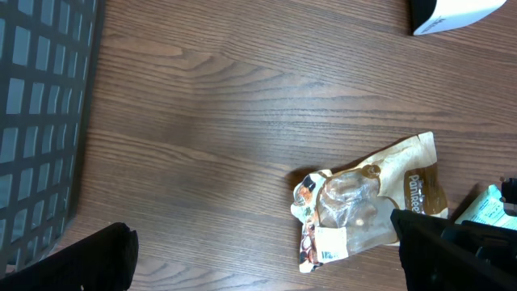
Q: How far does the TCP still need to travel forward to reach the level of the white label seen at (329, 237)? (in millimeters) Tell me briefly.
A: About 177 mm along the axis.
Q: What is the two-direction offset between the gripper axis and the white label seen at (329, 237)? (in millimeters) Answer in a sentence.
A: Move the gripper 88 mm to the right and 177 mm down.
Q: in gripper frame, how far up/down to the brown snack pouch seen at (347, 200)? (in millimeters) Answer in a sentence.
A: Shift 134 mm down.
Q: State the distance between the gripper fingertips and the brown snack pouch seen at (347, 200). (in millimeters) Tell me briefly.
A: roughly 261 mm
